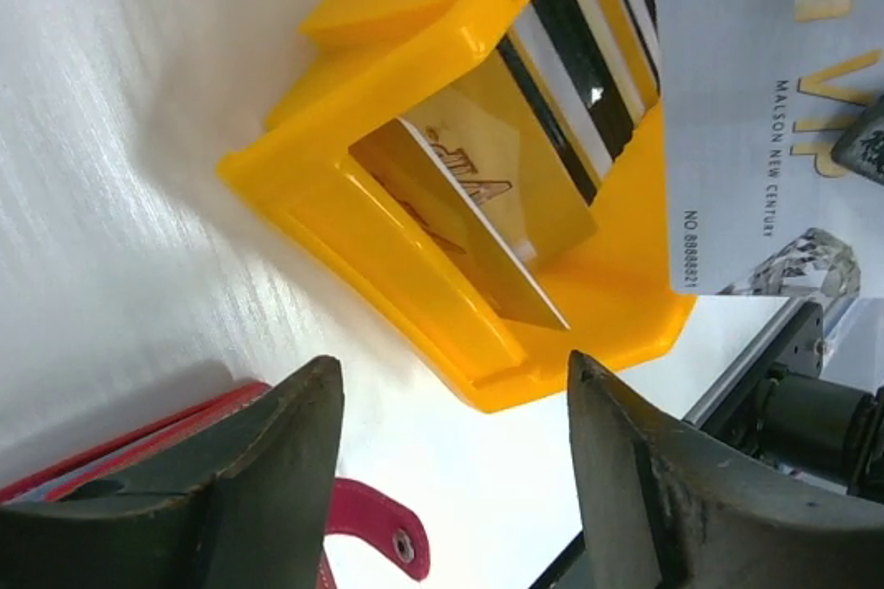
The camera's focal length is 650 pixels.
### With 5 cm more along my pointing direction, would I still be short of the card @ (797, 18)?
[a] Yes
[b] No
b

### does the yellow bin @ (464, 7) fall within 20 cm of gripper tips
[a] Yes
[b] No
a

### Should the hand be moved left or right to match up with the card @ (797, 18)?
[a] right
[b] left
a

